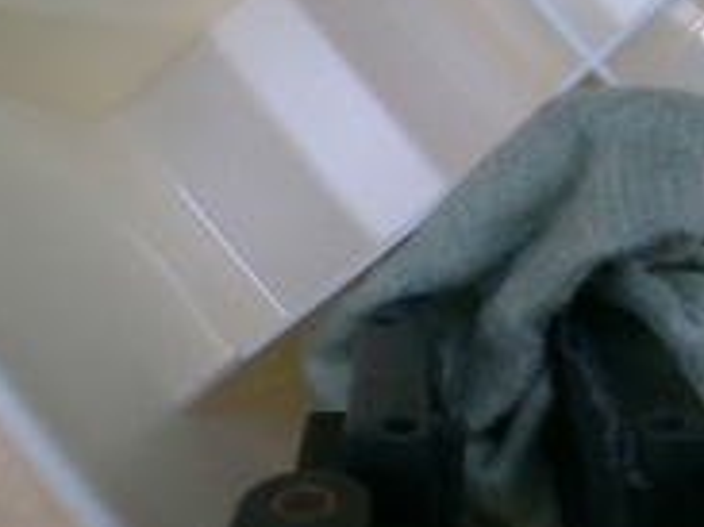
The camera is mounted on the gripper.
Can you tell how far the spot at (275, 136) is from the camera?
~6.0 in
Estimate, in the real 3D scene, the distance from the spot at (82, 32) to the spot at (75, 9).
~0.2 in
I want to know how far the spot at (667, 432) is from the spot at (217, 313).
~4.0 in
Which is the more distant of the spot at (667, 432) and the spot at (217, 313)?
The spot at (217, 313)
